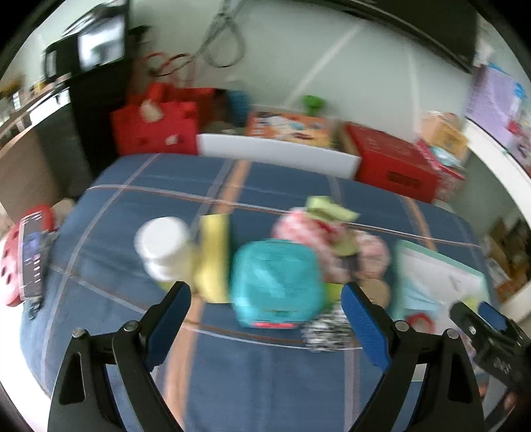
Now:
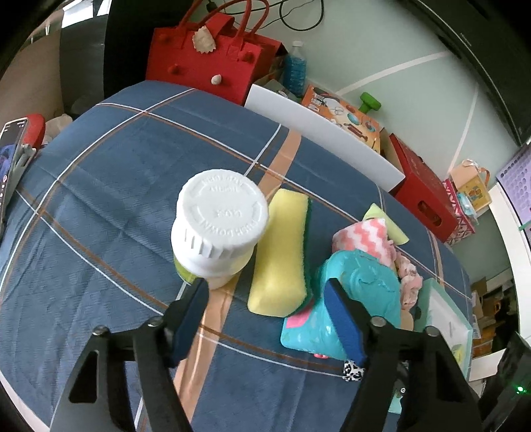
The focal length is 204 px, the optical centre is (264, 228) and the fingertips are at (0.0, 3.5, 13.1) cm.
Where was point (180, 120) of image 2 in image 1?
[151, 185]
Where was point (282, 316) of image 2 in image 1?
[226, 299]
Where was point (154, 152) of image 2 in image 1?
[136, 215]
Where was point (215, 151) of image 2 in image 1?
[179, 201]
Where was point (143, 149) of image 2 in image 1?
[128, 215]
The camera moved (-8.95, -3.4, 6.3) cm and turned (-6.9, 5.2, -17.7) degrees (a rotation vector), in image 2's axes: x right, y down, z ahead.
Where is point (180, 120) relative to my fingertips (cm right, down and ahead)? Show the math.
Match in image 1: (151, 185)
Lens distortion: too large to triangulate
Estimated depth ~ 25.8 cm
Right of the camera ~ -12.7 cm
Down from the camera ~ -16.3 cm
From the fingertips = (right, down, depth) - fingertips = (-12.7, -16.3, 25.8) - (0.0, 3.5, 13.1) = (-12.7, -19.8, 12.7) cm
Between the fingers? no
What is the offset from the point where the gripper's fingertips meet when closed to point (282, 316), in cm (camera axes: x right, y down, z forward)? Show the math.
Match in image 1: (226, 299)
Lens distortion: small
With the camera's turn undone = (226, 299) rotated by (6.9, -5.2, 17.7) degrees = (192, 257)
Disparity in x = 192 - 282 = -90 px
Pixels from centre = 192 - 264 = -72 px
Depth = (focal length * move right - pixels from centre * move ahead) / disparity = (204 * (-8.95) - (-72) * 6.3) / (-90) = (-1825.8 - (-453.6)) / (-90) = -1372.2 / (-90) = 15.2 cm
Right of the camera ~ 1.5 cm
Down from the camera ~ 7.0 cm
From the fingertips = (right, down, depth) - fingertips = (1.5, 7.0, 15.2) - (0.0, 3.5, 13.1) = (1.5, 3.5, 2.1) cm
Between the fingers? no
